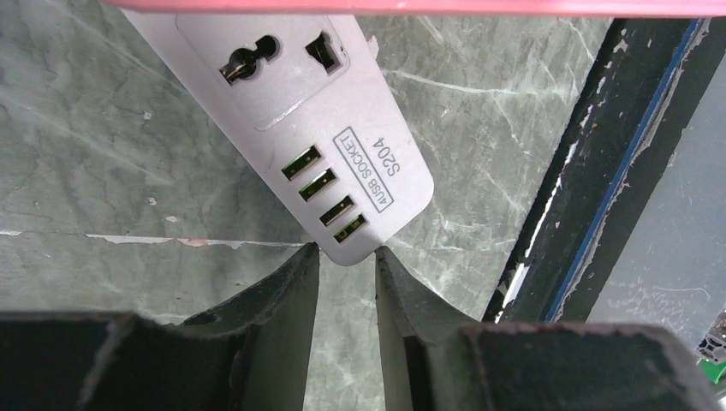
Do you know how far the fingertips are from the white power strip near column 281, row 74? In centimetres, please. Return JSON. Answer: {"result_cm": 7.4}
